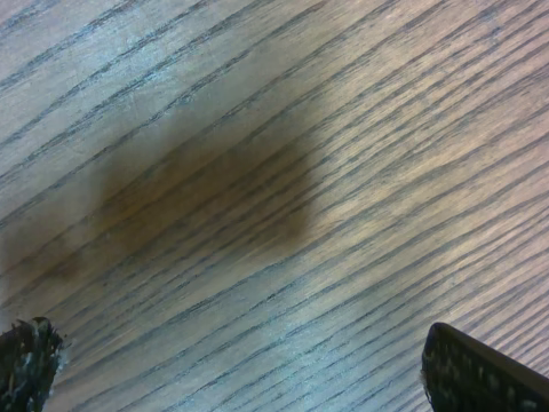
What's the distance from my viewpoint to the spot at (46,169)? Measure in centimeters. Depth: 10 centimeters.
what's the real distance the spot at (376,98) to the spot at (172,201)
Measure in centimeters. Roughly 8 centimeters.
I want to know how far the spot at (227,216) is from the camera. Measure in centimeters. Approximately 12 centimeters.
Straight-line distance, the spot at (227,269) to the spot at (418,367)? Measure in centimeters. That's roughly 9 centimeters.
